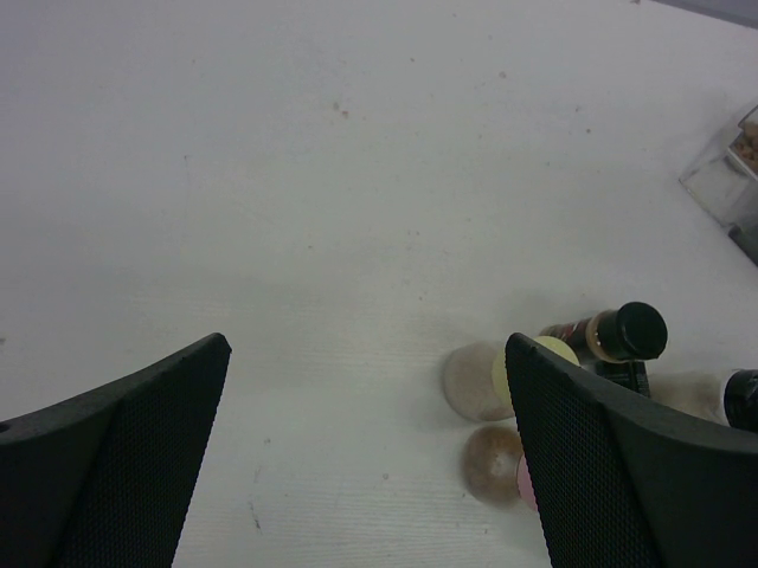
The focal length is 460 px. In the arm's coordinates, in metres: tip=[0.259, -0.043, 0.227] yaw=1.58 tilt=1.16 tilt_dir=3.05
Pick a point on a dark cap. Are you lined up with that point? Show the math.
Dark cap: at (633, 334)
Where the gripper would land if lowered straight down: (305, 404)
Offset right in the image ≈ 0.210 m
Offset up in the image ≈ 0.042 m
Image right, in the arm's axes = (cos(yaw), sin(yaw)) = (cos(1.58), sin(1.58)) = (-0.009, 1.000)
Image up, in the arm's axes = (-sin(yaw), cos(yaw)) = (-1.000, -0.009)
Move = offset right × image right + offset up × image up = 0.210 × (-0.009, 1.000) + 0.042 × (-1.000, -0.009) = (-0.044, 0.210) m
New position = tip + move = (0.259, -0.043) + (-0.044, 0.210) = (0.215, 0.167) m
Distance to move = √((-0.044)² + 0.210²) = 0.215 m
Lined up (within 0.02 m)? 0.215 ≥ 0.02, so no
